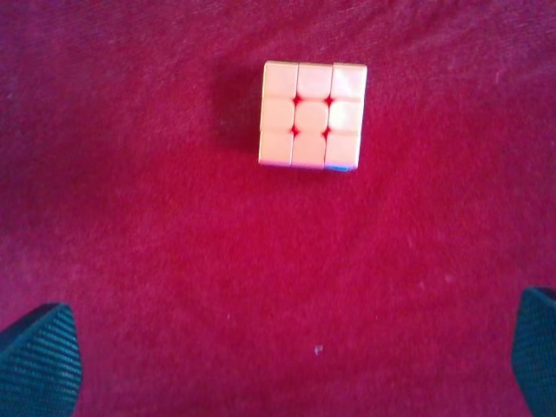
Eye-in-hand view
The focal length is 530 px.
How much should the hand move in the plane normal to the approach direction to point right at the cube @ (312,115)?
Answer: right by 1.6 cm / up by 0.4 cm
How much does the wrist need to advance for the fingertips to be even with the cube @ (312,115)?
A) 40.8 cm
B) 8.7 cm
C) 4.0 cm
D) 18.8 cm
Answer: D) 18.8 cm
